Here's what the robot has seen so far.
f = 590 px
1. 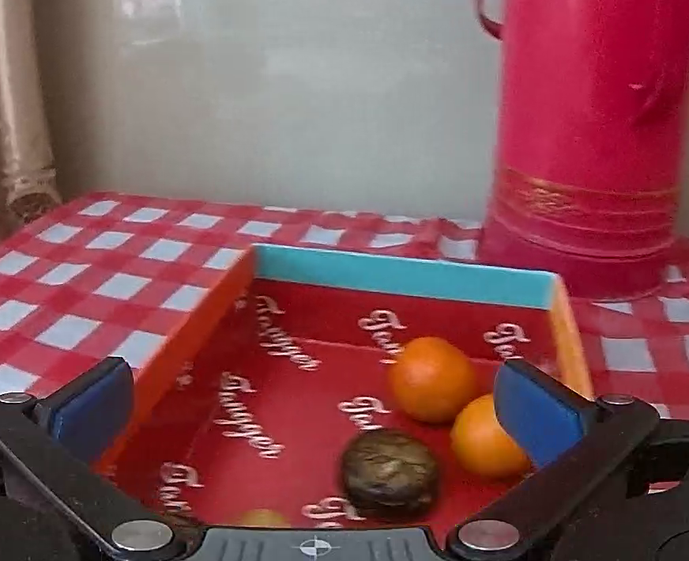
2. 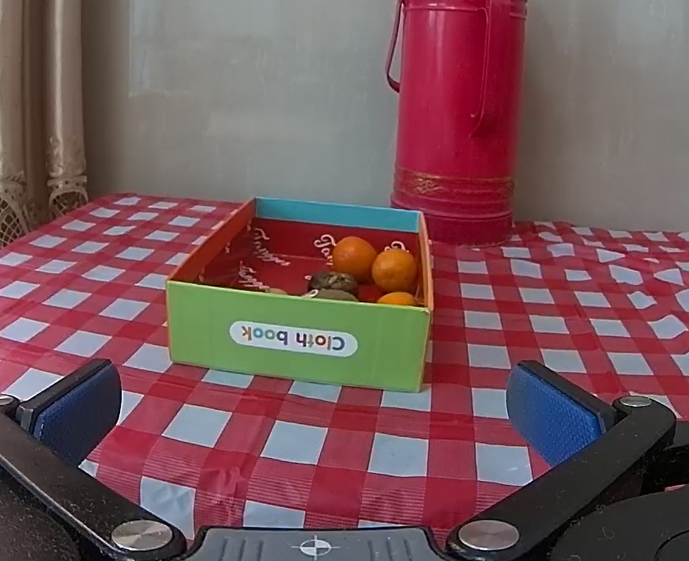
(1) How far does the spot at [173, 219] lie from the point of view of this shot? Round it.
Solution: The estimated depth of the spot at [173, 219] from the camera is 69 centimeters.
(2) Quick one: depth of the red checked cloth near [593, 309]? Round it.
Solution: The camera is separated from the red checked cloth near [593, 309] by 50 centimeters.
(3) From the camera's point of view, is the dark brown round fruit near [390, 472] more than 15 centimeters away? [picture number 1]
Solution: yes
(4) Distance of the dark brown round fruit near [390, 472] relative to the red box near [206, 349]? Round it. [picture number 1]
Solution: The vector from the red box near [206, 349] to the dark brown round fruit near [390, 472] has a length of 11 centimeters.
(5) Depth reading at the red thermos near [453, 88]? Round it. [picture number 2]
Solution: The range from the camera to the red thermos near [453, 88] is 60 centimeters.
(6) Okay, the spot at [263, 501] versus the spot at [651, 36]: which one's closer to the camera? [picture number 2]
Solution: Between the spot at [263, 501] and the spot at [651, 36], the one more in the foreground is the spot at [263, 501].
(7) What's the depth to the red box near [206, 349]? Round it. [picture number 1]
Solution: The red box near [206, 349] sits 27 centimeters from the camera.
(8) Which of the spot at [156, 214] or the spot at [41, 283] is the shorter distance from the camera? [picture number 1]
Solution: When the spot at [156, 214] and the spot at [41, 283] are compared by distance to the camera, the closer is the spot at [41, 283].
